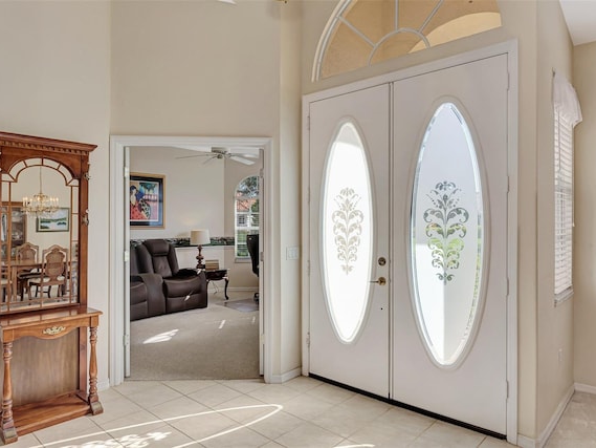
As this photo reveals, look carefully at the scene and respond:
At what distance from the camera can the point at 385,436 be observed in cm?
271

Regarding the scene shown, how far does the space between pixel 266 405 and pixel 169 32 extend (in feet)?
10.5

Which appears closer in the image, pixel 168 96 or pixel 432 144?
pixel 432 144

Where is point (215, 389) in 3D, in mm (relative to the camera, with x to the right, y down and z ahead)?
(-693, 1388, 3527)

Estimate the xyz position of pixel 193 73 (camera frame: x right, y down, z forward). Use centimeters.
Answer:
(-91, -130, 365)

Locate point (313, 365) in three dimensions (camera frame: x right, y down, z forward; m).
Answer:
(0.14, 1.26, 3.73)

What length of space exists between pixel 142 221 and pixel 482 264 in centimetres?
636

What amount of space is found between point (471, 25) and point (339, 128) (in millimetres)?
1206

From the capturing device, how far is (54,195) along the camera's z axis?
3170mm

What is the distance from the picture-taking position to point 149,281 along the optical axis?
245 inches

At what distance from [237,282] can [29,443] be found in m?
5.85

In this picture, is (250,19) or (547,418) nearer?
(547,418)

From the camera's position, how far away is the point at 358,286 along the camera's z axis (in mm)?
3419

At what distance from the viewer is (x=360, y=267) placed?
11.2 ft

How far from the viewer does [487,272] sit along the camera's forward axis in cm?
268

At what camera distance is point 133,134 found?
3600 mm

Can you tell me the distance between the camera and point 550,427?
9.07 feet

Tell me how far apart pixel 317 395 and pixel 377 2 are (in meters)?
3.19

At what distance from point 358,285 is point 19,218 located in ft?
8.40

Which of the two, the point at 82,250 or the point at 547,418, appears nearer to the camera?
the point at 547,418

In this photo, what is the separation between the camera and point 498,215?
8.66ft
